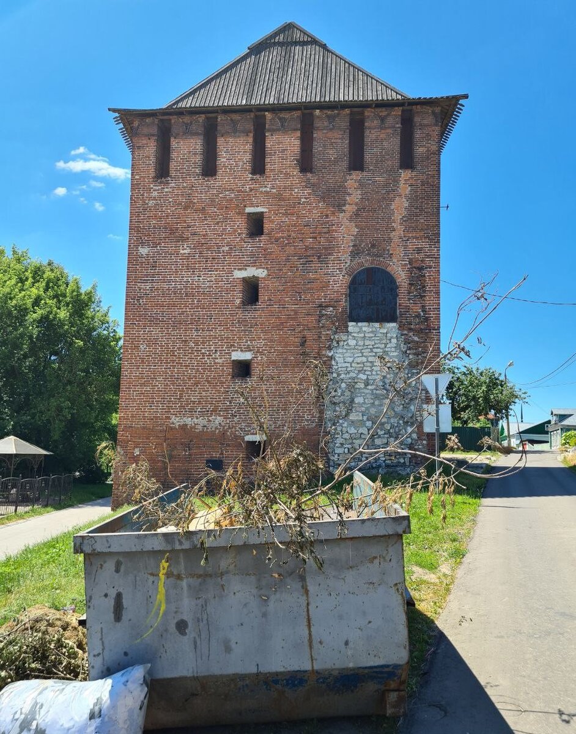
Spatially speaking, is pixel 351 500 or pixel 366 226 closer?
pixel 351 500

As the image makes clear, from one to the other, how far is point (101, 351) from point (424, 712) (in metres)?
24.8

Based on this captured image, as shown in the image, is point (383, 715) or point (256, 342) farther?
point (256, 342)

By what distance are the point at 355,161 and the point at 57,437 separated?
16.2m

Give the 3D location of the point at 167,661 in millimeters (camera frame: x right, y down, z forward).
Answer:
(-756, 1852, 3598)

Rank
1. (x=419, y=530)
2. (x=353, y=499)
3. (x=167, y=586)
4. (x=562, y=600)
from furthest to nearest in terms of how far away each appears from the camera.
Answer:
(x=419, y=530) → (x=562, y=600) → (x=353, y=499) → (x=167, y=586)

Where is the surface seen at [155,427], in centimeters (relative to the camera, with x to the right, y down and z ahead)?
(-367, 166, 1579)

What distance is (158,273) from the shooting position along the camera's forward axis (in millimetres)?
16297

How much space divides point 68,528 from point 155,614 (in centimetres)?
1091

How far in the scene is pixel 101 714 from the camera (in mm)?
3279

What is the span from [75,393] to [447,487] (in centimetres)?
2245

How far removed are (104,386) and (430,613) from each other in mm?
22554

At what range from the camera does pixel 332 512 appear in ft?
18.6

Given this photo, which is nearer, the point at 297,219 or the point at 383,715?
the point at 383,715

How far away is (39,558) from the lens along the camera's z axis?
939cm

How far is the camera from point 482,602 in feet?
20.9

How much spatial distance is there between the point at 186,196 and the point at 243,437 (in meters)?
7.12

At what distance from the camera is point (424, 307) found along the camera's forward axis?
1542 centimetres

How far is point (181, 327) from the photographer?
16031mm

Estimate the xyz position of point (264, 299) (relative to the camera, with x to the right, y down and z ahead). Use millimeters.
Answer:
(-653, -1874, 15859)

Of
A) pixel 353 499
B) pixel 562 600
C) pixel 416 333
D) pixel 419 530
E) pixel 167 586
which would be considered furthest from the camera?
pixel 416 333

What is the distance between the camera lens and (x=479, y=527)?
1041 cm

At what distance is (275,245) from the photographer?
16047 millimetres
